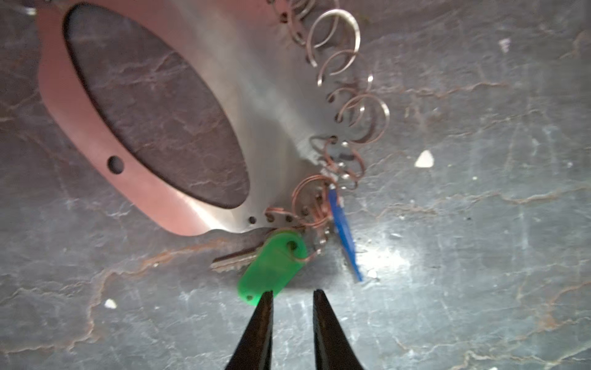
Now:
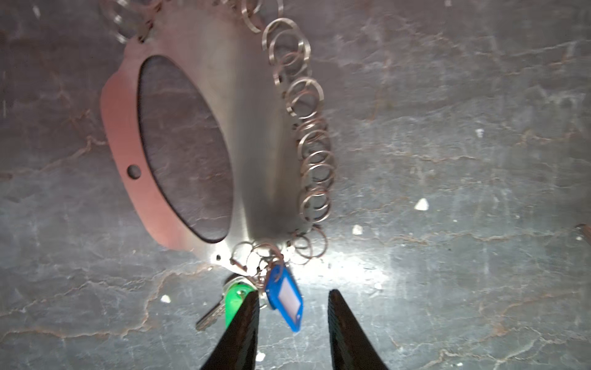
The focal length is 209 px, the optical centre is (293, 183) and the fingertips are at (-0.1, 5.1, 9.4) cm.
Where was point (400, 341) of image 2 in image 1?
[408, 342]
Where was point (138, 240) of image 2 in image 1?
[68, 236]
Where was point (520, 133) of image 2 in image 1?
[569, 38]
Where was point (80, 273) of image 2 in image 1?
[9, 279]
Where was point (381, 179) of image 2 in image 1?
[364, 129]
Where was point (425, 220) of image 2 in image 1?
[431, 180]
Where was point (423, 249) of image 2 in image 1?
[430, 221]
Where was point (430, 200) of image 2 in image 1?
[436, 152]
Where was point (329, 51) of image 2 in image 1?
out of view
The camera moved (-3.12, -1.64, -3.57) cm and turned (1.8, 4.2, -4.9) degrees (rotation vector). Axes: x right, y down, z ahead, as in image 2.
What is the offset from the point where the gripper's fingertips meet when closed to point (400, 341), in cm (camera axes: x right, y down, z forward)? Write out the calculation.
Match in image 1: (408, 342)
Lens distortion: small
Corrected for the turn = (408, 342) rotated by (-1.8, -4.2, 4.9) degrees = (377, 355)
Parallax in x = 377 - 400 = -23 px
Pixels from centre = 377 - 293 = 84 px
Depth = (focal length · move right - pixels from centre · move ahead) / parallax = (209 · (-3.12) - 84 · (-3.57)) / (-23) = (-652.08 - (-299.88)) / (-23) = -352.2 / (-23) = 15.3 cm
Right of the camera ≈ 7.9 cm
Down from the camera ≈ 10.8 cm
From the fingertips = (right, down, depth) - fingertips = (7.9, 10.8, 15.3) - (-0.1, 5.1, 9.4) = (8.0, 5.7, 5.9) cm
Is that point where the fingertips would close? no
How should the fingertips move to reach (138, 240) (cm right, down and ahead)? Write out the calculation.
Match in image 1: (68, 236)
Lens distortion: small
Corrected for the turn = (68, 236) rotated by (-1.8, -4.2, 4.9) degrees = (26, 226)
Parallax in x = 26 - 138 = -112 px
Pixels from centre = 26 - 293 = -267 px
Depth = (focal length · move right - pixels from centre · move ahead) / parallax = (209 · (-3.12) - (-267) · (-3.57)) / (-112) = (-652.08 - 953.19) / (-112) = -1605.27 / (-112) = 14.3 cm
Right of the camera ≈ -10.6 cm
Down from the camera ≈ 3.7 cm
From the fingertips = (right, down, depth) - fingertips = (-10.6, 3.7, 14.3) - (-0.1, 5.1, 9.4) = (-10.5, -1.4, 4.9) cm
Is that point where the fingertips would close? no
